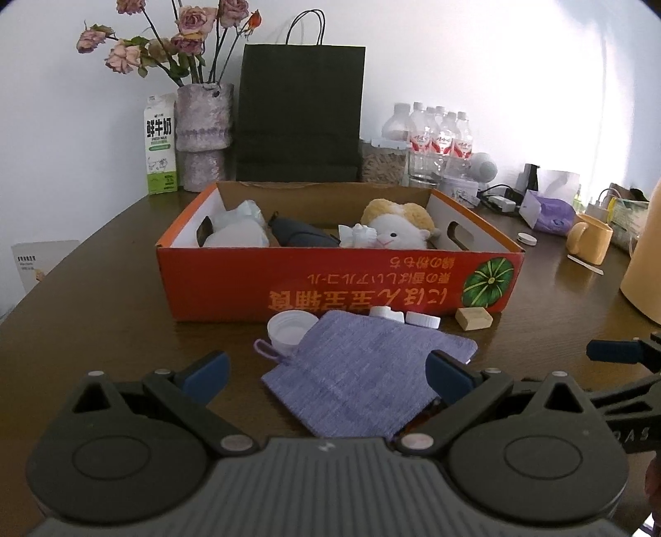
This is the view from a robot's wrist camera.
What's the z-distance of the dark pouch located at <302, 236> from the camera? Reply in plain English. The dark pouch located at <302, 236> appears at a camera distance of 31.0 cm.
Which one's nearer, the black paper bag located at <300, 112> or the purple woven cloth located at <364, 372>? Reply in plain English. Comparing the black paper bag located at <300, 112> and the purple woven cloth located at <364, 372>, the smaller distance from the camera belongs to the purple woven cloth.
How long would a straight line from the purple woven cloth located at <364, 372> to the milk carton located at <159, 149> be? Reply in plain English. The distance from the purple woven cloth located at <364, 372> to the milk carton located at <159, 149> is 66.0 cm.
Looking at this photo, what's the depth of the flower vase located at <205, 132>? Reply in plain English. The flower vase located at <205, 132> sits 55.6 cm from the camera.
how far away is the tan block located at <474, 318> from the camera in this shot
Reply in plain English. Along the camera's viewing axis, the tan block located at <474, 318> is 26.3 cm out.
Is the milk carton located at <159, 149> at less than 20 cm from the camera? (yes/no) No
